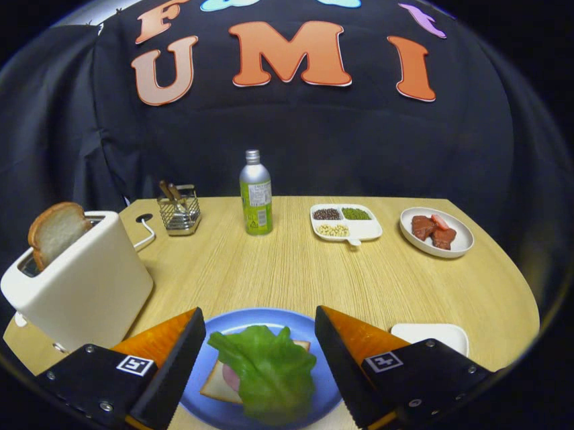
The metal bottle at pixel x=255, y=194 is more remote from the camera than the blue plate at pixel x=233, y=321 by 18.2 cm.
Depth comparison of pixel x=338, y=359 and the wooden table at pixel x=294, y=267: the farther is the wooden table at pixel x=294, y=267.
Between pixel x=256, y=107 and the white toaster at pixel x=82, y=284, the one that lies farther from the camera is pixel x=256, y=107.
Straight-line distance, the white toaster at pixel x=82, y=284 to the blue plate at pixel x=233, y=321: 19.5 cm.
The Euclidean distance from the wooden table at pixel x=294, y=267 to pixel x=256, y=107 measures 54.4 cm.
